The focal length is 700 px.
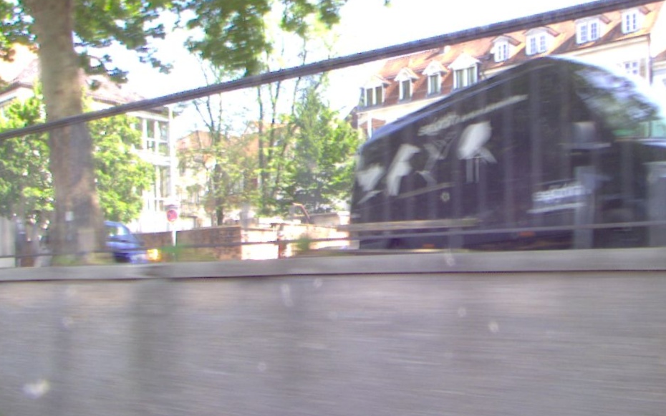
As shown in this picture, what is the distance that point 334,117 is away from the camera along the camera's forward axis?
3.74 m

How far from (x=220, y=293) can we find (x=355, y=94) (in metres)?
1.29

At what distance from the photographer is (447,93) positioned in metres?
3.37

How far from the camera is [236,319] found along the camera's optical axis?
3855 mm

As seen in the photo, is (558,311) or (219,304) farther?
(219,304)

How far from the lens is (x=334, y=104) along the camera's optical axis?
3763mm

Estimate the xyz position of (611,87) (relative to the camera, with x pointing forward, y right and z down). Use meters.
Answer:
(2.83, 1.14, -0.47)

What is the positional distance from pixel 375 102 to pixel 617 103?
1.20 meters

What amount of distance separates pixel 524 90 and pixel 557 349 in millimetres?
1109

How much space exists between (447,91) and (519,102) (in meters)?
0.41

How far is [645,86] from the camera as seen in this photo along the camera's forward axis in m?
2.77

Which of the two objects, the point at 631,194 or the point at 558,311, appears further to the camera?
the point at 631,194

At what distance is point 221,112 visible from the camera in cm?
425

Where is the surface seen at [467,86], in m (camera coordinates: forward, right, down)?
(3.28, 0.63, -0.53)

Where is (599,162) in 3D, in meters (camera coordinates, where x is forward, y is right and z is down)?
(6.99, 2.70, -0.45)

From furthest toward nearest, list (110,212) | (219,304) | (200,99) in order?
(110,212) > (200,99) > (219,304)

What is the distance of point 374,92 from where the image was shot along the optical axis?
353 cm

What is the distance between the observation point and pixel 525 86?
313cm

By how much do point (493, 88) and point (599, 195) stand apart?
4162 millimetres

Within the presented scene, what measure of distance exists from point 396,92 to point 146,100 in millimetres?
1847

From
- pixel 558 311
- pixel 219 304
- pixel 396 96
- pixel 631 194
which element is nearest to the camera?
pixel 558 311

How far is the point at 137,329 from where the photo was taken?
14.3ft

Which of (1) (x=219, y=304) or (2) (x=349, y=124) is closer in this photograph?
(2) (x=349, y=124)
